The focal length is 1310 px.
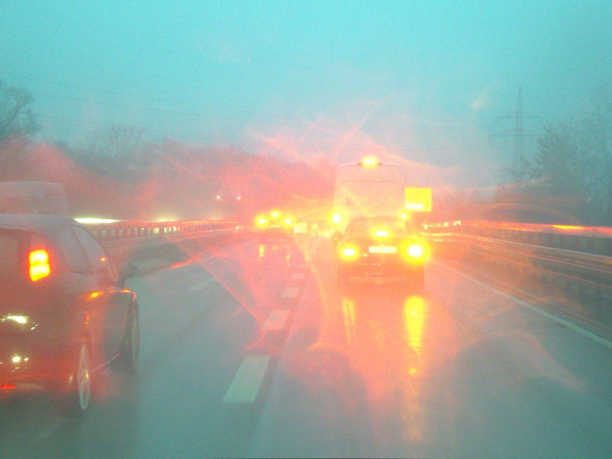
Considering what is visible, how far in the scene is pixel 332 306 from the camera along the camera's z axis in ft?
79.0

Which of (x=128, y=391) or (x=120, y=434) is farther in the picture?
(x=128, y=391)

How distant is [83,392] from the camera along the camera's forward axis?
778cm

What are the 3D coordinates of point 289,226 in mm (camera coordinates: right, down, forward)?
(-825, -152, 65501)

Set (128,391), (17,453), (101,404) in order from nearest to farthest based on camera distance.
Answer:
1. (17,453)
2. (101,404)
3. (128,391)

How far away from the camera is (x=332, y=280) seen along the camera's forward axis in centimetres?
2414

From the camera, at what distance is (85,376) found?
8.43m

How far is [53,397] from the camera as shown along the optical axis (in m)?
7.95

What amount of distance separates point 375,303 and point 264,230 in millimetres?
41483

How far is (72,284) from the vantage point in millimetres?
7760

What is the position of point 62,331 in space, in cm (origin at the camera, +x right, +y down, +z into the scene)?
(-143, 59, 770)

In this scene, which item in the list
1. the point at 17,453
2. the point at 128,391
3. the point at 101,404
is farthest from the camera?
the point at 128,391

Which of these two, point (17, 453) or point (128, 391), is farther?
point (128, 391)

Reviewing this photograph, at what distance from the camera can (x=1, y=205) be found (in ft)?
25.5

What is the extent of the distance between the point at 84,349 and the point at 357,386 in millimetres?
3709

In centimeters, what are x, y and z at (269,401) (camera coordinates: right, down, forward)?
(-29, 134, 1030)

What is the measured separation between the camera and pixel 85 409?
26.1 ft

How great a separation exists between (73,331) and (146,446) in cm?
84

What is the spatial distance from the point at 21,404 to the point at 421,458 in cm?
242

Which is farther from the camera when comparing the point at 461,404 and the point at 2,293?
the point at 461,404

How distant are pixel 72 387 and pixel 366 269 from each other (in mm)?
16530

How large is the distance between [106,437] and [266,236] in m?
57.3

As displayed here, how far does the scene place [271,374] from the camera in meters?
11.8
